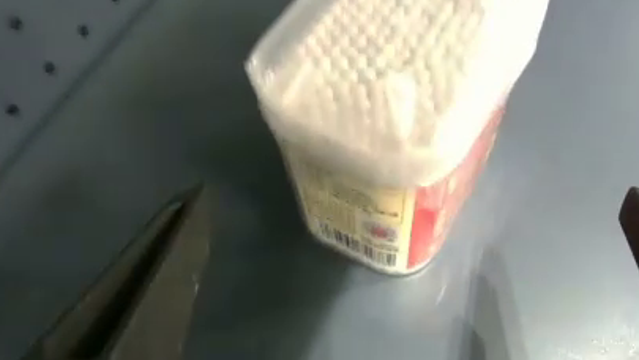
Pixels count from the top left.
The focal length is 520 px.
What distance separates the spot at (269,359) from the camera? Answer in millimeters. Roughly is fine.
181 mm
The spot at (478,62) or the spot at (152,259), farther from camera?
the spot at (478,62)
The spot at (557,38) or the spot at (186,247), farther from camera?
the spot at (557,38)
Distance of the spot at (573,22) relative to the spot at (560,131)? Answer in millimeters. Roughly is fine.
66 mm
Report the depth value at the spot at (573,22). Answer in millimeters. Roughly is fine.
243 mm
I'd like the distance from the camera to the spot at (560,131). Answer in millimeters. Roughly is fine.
212 mm
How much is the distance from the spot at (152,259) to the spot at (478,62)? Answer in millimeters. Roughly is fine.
91 mm
